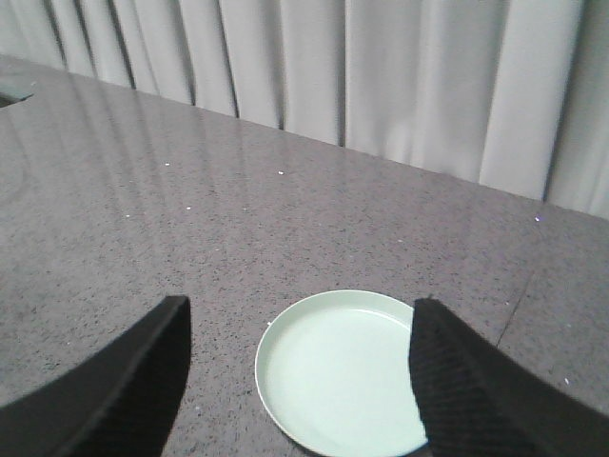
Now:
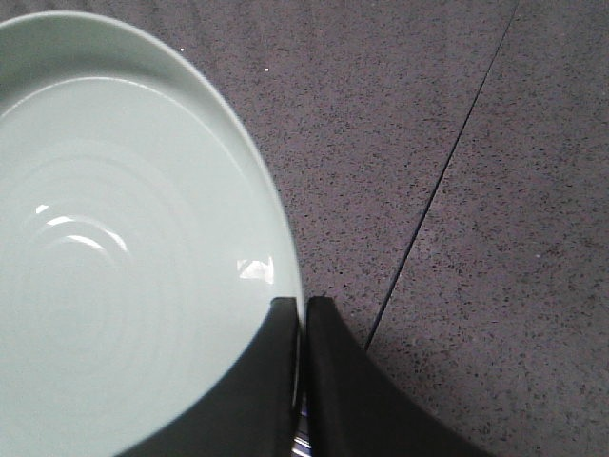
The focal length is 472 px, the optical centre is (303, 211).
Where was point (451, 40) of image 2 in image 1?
[465, 301]
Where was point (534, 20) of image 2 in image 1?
[543, 300]
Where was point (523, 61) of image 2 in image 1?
[529, 345]
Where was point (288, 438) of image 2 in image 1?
on the gripper
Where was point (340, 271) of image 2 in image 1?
out of view
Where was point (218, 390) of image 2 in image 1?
on the gripper
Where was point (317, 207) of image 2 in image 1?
out of view
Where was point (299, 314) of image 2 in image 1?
on the gripper
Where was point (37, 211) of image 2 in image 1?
out of view
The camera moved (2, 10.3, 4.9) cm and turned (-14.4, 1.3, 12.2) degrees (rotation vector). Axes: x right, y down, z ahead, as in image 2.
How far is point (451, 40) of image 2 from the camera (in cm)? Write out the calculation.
Match in image 1: (465, 301)
Lens distortion: small
With the camera's turn undone = (465, 301) rotated by (14.4, -1.3, -12.2) degrees = (455, 147)
Disparity in y = 147 - 40 = 107 px
Pixels from centre = 147 - 211 = -64 px
Depth = (focal length * move down - pixels from centre * move ahead) / disparity = (472 * 10.3 - (-64) * 4.9) / 107 = (4861.6 - (-313.6)) / 107 = 5175.2 / 107 = 48.4 cm
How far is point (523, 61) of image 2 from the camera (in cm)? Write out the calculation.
Match in image 1: (529, 345)
Lens distortion: small
With the camera's turn undone = (529, 345) rotated by (14.4, -1.3, -12.2) degrees = (520, 176)
Disparity in y = 176 - 61 = 115 px
Pixels from centre = 176 - 211 = -35 px
Depth = (focal length * move down - pixels from centre * move ahead) / disparity = (472 * 10.3 - (-35) * 4.9) / 115 = (4861.6 - (-171.5)) / 115 = 5033.1 / 115 = 43.8 cm
